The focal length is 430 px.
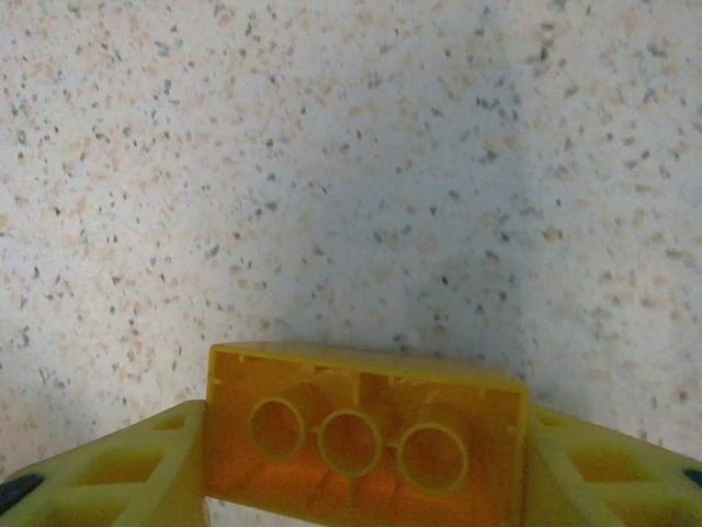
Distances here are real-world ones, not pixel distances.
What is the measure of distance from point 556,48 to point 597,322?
6.5cm

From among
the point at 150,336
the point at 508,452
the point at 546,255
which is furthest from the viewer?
the point at 150,336

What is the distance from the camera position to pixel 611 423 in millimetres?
93

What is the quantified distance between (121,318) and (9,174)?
2.56 inches

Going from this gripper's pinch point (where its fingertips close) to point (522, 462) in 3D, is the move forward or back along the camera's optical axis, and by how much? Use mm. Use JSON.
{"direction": "back", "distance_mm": 18}

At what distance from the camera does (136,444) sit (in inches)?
2.83

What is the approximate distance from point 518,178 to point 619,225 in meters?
0.02

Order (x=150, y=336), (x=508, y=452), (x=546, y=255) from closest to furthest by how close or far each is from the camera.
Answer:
(x=508, y=452)
(x=546, y=255)
(x=150, y=336)

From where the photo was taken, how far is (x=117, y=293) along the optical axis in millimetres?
124

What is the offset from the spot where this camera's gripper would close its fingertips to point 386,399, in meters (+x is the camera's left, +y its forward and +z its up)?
(-0.005, -0.007, 0.008)

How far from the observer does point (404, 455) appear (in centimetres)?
7.7

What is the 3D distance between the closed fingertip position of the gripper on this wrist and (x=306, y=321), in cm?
3.0

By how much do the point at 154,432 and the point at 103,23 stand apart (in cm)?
12.9

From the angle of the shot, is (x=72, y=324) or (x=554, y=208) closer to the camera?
(x=554, y=208)

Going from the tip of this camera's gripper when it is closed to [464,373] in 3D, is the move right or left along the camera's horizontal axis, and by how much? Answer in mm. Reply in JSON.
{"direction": "right", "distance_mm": 20}

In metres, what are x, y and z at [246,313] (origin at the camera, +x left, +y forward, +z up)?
(0.028, 0.115, -0.012)

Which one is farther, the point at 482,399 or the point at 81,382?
the point at 81,382

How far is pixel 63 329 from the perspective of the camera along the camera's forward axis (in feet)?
0.42

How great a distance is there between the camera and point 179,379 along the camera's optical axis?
0.12m

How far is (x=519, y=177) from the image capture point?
10.2 cm

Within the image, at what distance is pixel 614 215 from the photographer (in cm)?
9.6

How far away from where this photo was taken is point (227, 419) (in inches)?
3.44

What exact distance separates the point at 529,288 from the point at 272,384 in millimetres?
62

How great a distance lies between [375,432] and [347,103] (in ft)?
0.27

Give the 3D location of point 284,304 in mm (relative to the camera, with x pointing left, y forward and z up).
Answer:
(18, 112, -10)

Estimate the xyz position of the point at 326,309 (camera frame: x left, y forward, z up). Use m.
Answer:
(0.007, 0.110, -0.010)

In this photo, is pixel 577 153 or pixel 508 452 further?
pixel 577 153
